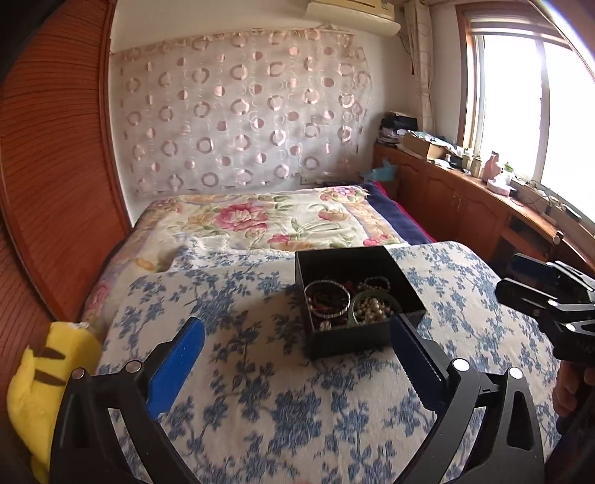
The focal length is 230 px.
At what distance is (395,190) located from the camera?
1.808 meters

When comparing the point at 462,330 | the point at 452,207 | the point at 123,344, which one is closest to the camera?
the point at 123,344

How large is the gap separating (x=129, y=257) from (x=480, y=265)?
42.54 inches

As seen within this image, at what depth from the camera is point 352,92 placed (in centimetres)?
167.0

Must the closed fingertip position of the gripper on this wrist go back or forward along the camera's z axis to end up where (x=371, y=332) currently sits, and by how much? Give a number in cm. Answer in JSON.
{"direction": "forward", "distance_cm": 8.2}

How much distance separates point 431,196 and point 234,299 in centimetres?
166.3

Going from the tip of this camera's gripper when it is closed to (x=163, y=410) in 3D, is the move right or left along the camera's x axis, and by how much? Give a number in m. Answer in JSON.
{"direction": "left", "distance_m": 0.050}

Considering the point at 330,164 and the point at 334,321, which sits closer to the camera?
the point at 334,321

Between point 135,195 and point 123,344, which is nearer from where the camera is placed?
point 123,344

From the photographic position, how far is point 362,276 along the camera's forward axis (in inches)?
12.80

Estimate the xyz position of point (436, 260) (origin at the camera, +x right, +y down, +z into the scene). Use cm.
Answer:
(26.6, 1.3, 38.1)

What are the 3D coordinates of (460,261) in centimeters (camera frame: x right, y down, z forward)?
(32.9, 1.7, 37.4)

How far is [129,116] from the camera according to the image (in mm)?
1318

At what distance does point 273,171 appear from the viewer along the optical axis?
1.998m

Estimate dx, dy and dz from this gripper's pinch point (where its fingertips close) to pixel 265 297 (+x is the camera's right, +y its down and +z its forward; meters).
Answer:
(-0.043, 0.026, 0.179)

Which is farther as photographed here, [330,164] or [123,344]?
[330,164]

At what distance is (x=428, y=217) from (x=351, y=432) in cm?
172.6

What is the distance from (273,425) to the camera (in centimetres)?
16.9

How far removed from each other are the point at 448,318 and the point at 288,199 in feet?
3.699

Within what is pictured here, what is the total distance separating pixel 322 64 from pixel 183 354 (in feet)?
7.231

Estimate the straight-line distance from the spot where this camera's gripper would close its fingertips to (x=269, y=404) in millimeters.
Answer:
129

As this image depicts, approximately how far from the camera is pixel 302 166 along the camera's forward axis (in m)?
2.037

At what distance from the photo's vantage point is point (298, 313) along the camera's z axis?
28.6 centimetres

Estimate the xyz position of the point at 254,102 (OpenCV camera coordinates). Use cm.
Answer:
(-35.5, -126.6, 159.9)

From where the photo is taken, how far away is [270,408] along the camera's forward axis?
18.4cm

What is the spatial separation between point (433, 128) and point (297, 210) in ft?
5.344

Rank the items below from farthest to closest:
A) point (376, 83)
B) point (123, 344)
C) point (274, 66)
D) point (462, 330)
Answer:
point (376, 83), point (274, 66), point (462, 330), point (123, 344)
